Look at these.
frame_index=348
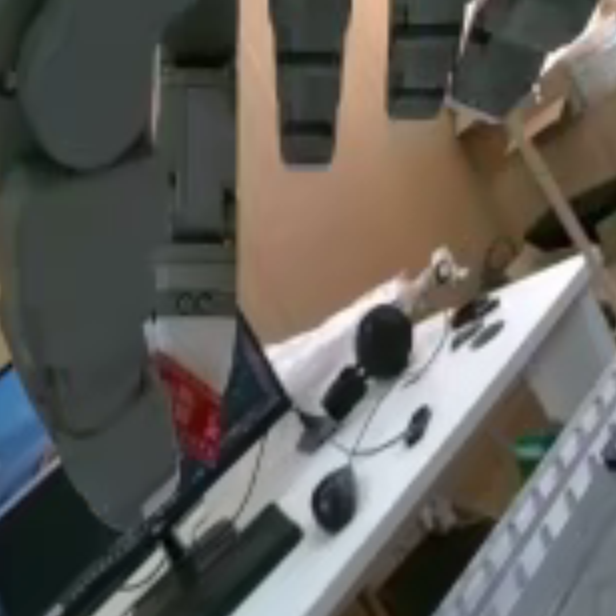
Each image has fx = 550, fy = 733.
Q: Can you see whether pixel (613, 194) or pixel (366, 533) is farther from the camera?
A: Pixel (613, 194)
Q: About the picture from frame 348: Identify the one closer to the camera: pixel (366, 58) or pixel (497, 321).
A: Pixel (497, 321)
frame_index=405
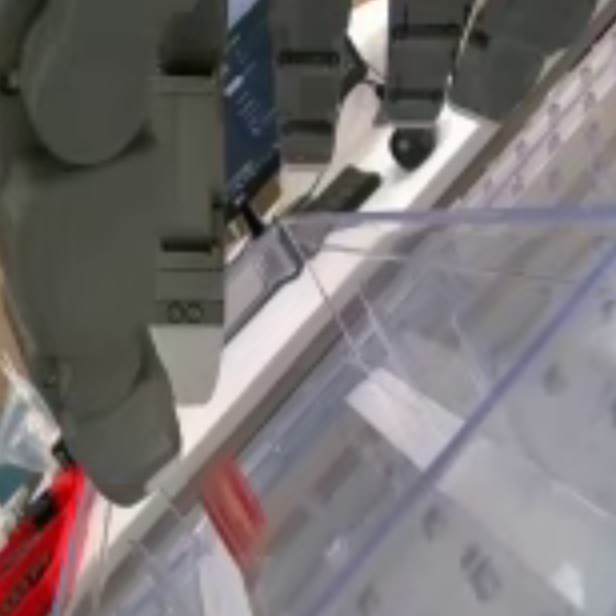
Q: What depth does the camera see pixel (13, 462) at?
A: 878 mm
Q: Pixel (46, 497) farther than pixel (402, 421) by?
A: 528 mm
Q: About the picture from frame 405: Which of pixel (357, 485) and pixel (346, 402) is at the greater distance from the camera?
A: Pixel (346, 402)
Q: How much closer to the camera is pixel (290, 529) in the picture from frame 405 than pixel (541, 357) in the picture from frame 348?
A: 605 mm
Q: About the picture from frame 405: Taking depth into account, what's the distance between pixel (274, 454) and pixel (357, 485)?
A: 71 mm
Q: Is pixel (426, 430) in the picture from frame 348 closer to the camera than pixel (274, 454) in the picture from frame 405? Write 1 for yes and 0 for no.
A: 0
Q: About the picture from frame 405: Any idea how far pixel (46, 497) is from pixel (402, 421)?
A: 676 mm
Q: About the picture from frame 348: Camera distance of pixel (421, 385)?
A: 897 mm
